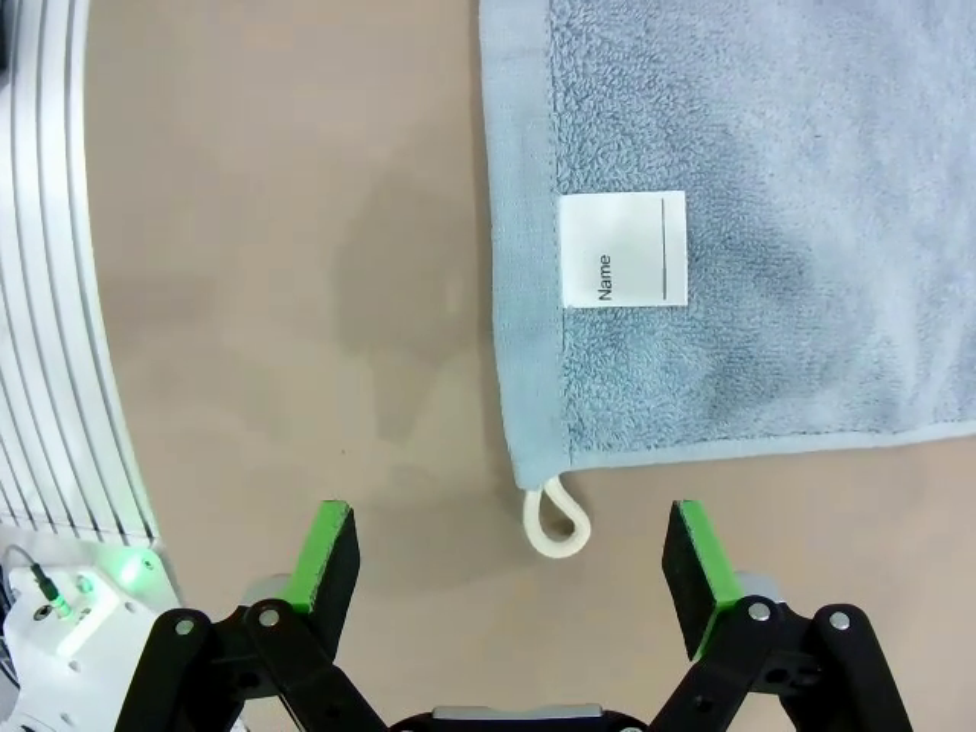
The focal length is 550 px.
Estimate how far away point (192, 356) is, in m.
0.159
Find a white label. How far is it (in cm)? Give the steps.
Pixel: (624, 249)
Opposite edges: (621, 192), (624, 306)
Apparent span = sqrt((624 - 621)**2 + (306 - 192)**2) = 114 px
Physical span ~ 3.2 cm
Depth = focal length * physical span / apparent span = 550 * 3.2 / 114 = 15.4 cm
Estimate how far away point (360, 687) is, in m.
0.211
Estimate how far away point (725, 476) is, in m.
0.172
